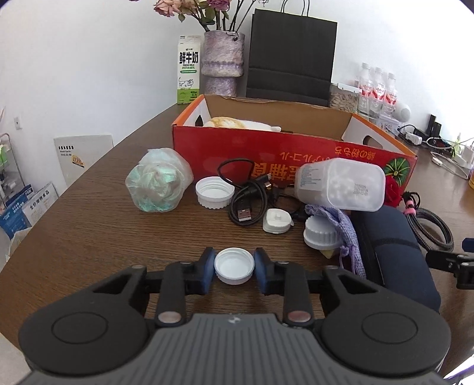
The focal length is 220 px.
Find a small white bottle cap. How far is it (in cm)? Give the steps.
Location: (214, 193)
Edge pixels: (196, 192), (233, 192)
Size in pixels = 233 - 196 = 37 px
Physical size ~ 3.9 cm
Depth = focal length * physical size / size in pixels = 220 * 3.9 / 37 = 23.2 cm
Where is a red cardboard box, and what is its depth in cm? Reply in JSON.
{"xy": [318, 141], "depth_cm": 22.8}
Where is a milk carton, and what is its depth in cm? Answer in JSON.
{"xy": [190, 44], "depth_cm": 56.8}
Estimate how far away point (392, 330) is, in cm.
4.3
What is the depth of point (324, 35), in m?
0.495
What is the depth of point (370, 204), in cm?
17.0
